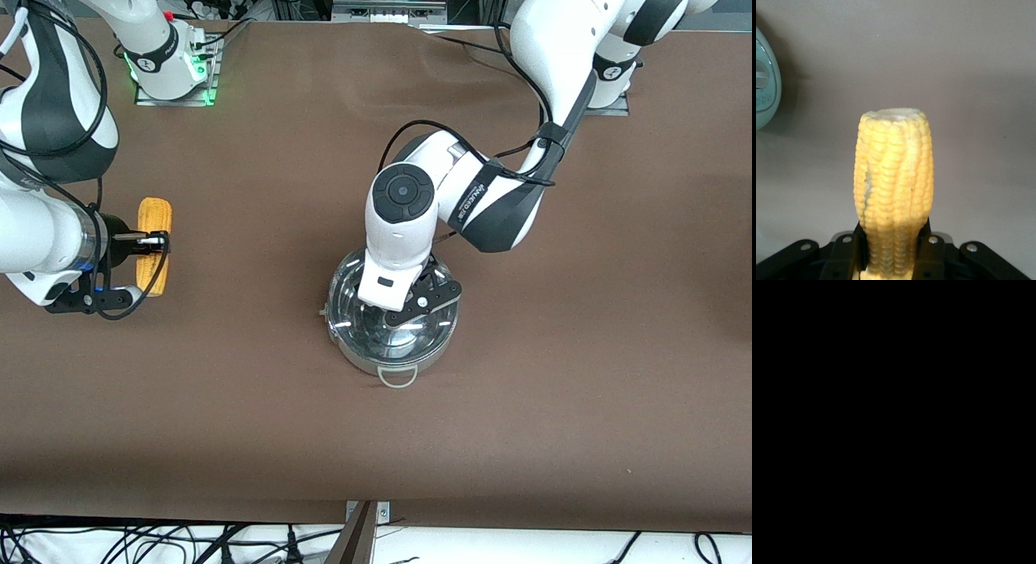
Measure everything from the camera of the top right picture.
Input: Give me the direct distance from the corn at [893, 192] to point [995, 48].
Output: 13.0in
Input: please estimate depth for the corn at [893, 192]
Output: 4.7in
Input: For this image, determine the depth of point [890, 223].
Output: 4.8in
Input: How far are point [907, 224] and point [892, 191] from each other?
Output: 0.8in
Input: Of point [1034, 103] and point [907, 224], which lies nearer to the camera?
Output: point [907, 224]
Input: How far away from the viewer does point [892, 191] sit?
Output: 4.7in
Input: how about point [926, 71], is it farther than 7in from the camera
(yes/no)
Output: yes
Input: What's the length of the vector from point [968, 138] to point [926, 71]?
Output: 5.8in
